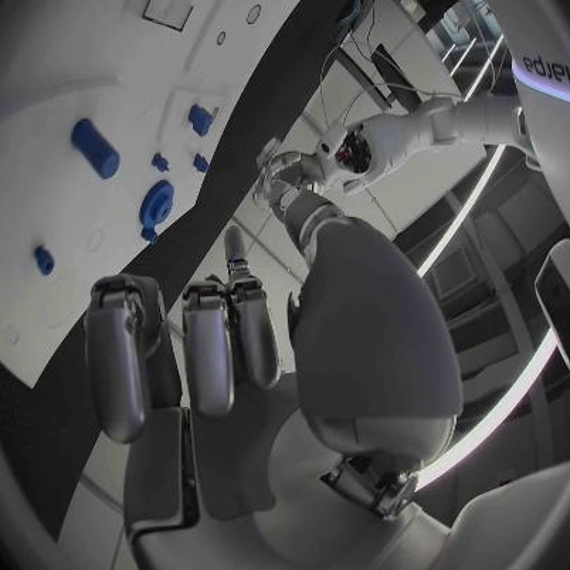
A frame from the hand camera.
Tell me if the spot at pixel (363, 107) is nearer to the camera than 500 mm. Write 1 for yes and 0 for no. 0
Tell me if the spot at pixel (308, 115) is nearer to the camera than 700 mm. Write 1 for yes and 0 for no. 0
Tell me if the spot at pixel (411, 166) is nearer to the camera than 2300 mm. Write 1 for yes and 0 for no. 1
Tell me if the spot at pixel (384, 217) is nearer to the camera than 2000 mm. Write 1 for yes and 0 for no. 1
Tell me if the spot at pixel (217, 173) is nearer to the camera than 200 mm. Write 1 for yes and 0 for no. 0
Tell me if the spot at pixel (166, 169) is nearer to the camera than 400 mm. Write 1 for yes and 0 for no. 1
